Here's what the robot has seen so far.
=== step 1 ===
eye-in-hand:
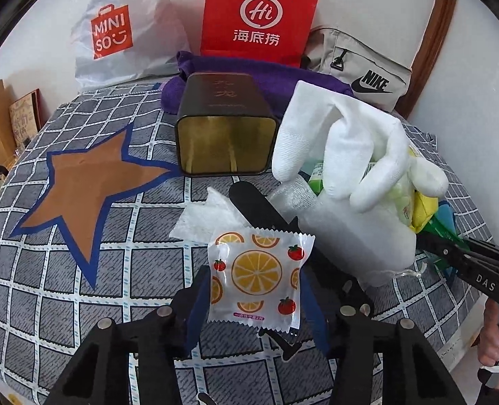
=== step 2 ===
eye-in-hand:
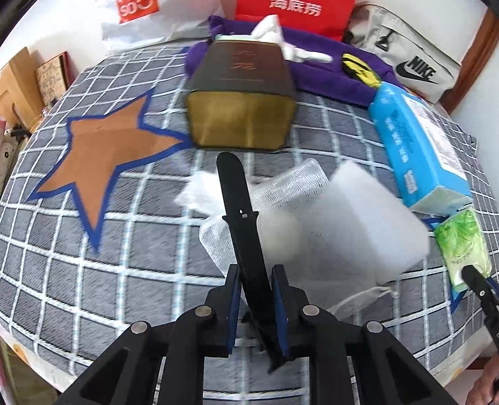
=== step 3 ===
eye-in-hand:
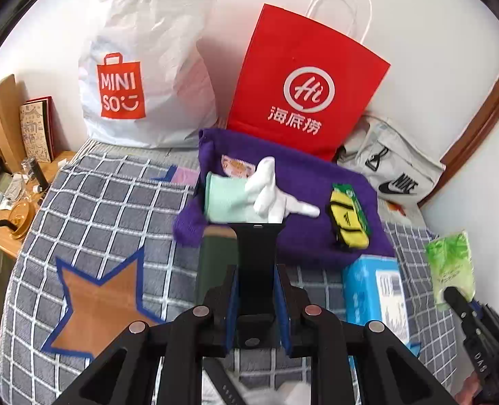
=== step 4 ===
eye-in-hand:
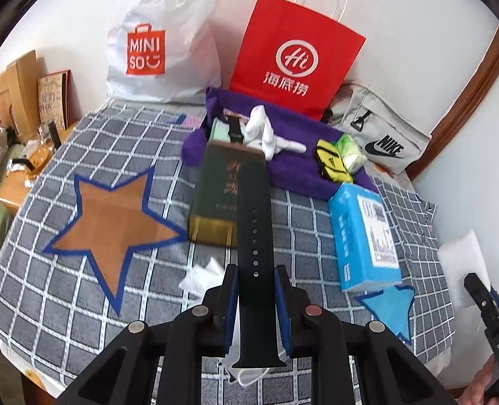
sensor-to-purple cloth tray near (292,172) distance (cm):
31
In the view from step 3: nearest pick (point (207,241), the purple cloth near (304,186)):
point (207,241)
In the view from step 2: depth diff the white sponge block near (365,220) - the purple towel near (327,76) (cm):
-10
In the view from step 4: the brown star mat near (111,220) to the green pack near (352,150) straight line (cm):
43
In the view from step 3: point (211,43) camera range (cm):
33
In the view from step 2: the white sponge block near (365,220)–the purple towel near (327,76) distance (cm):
19
